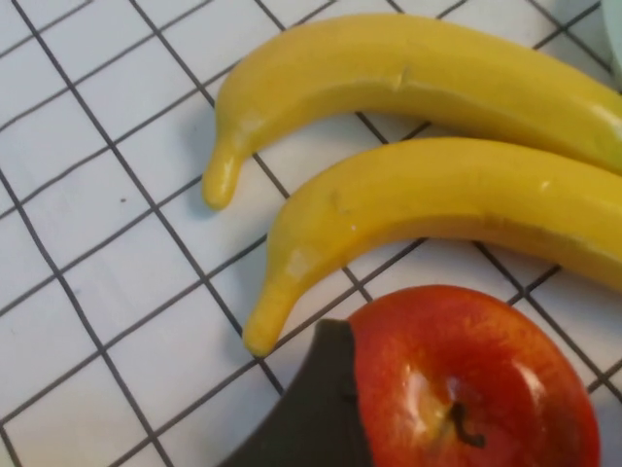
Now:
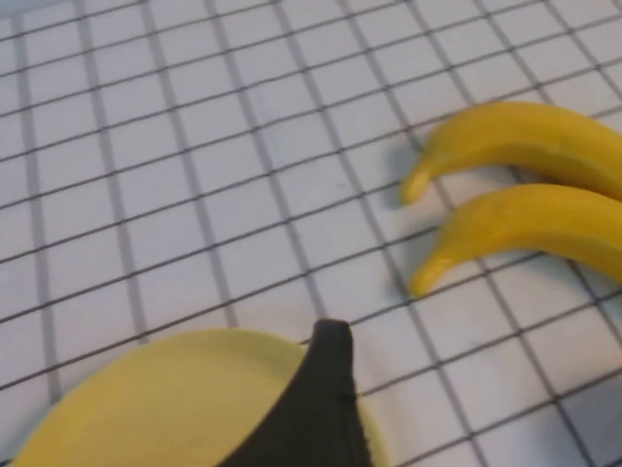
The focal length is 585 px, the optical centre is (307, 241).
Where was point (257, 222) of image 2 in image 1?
[22, 287]
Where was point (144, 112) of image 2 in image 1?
out of view
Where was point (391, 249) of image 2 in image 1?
[215, 283]
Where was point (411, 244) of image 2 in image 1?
[242, 267]
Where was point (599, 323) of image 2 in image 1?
hidden
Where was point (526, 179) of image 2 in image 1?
[383, 130]
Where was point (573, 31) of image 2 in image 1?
out of view
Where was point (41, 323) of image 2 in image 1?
out of view
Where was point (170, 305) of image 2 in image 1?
out of view
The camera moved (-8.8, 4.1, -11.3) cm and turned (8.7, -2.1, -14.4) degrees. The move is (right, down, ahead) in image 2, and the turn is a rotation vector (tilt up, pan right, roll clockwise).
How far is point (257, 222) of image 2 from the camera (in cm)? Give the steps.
In image 1: (22, 287)
Lens distortion: small
Corrected for the turn = (22, 287) rotated by (-8.7, 2.1, 14.4) degrees = (31, 305)
Parallax in x = 31 − 257 = -226 px
Pixels from centre = 31 − 307 = -276 px
Depth = (focal length × move right − pixels from centre × move ahead) / parallax = (585 × (-8.8) − (-276) × (-11.3)) / (-226) = (-5148 − 3118.8) / (-226) = -8266.8 / (-226) = 36.6 cm
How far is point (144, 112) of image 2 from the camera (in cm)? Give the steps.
In image 1: out of view, so can't triangulate
Depth by eye ≈ 42.3 cm
